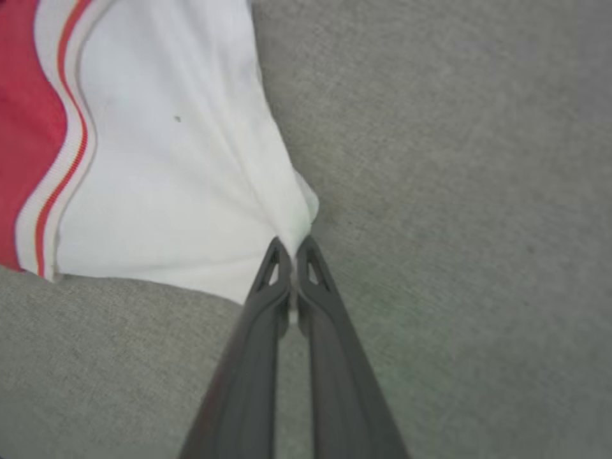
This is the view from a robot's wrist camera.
Prompt: I'd like the distance from the camera to the point at (571,152).
Response: 13 centimeters

Prompt: Can you tell how far the point at (363,220) is from the camera?
Response: 13 centimeters

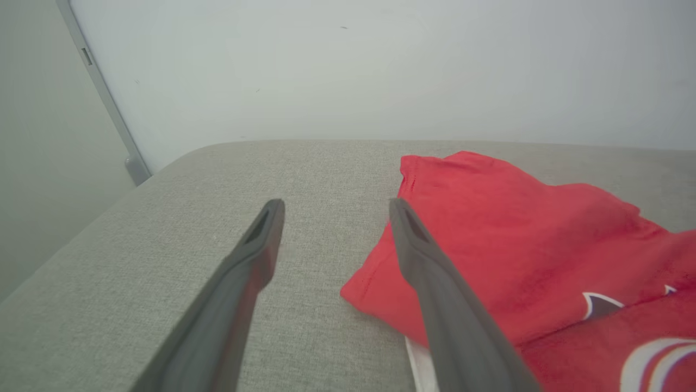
Prompt: I'd like the distance from the camera to the point at (240,325).
Response: 7 centimeters

Prompt: Can you tell how far the point at (408,133) is from the camera?
Response: 61 centimeters

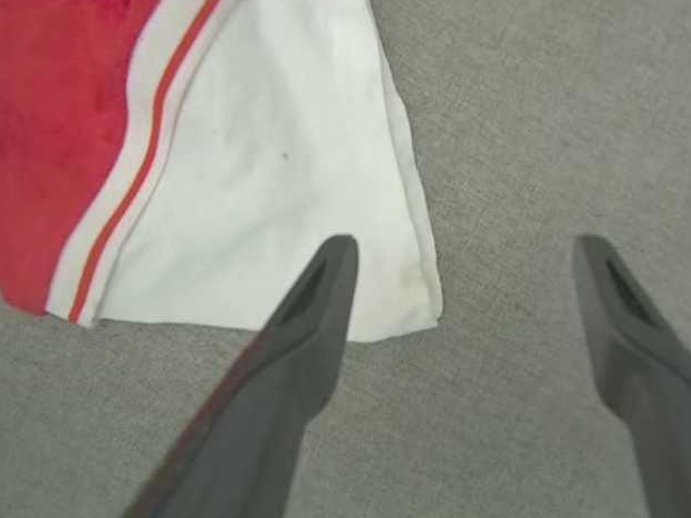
Prompt: I'd like the distance from the camera to the point at (553,93).
Response: 21 centimeters

Prompt: Can you tell how far the point at (451,243) is from the camera?
Response: 21 centimeters

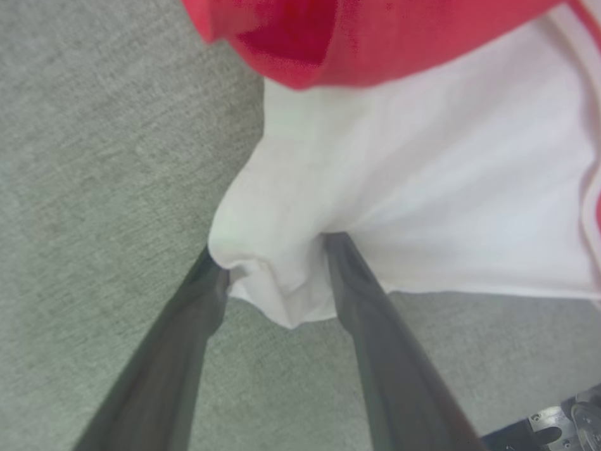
Prompt: I'd like the distance from the camera to the point at (232,383).
Response: 12 centimeters

Prompt: Can you tell how far the point at (8,59) is from the camera?
Response: 8 centimeters

